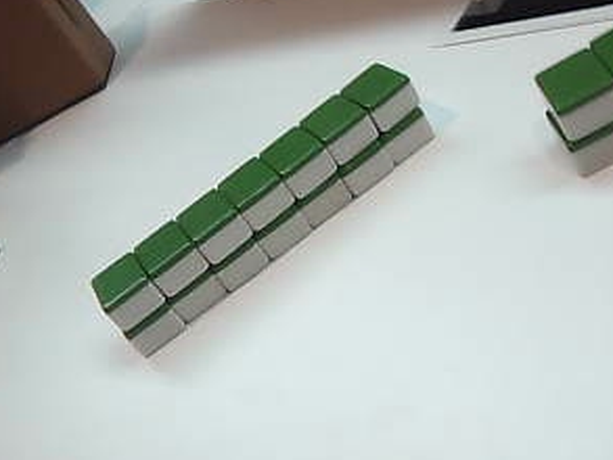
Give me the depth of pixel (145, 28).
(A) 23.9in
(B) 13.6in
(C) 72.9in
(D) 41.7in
(D) 41.7in
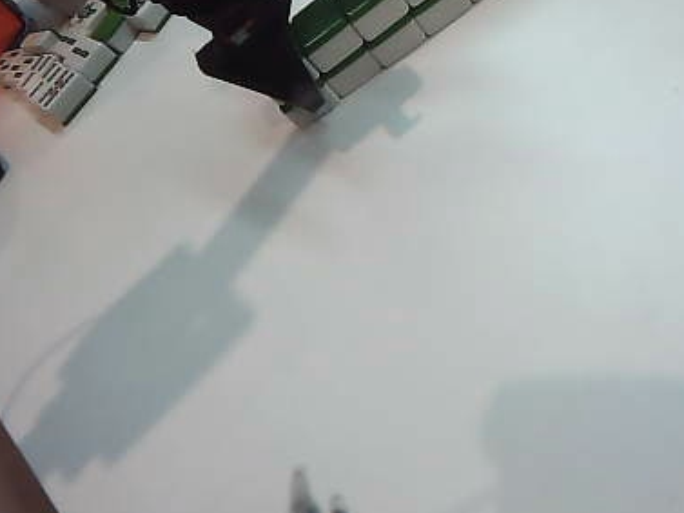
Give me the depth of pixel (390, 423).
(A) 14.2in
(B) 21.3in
(A) 14.2in
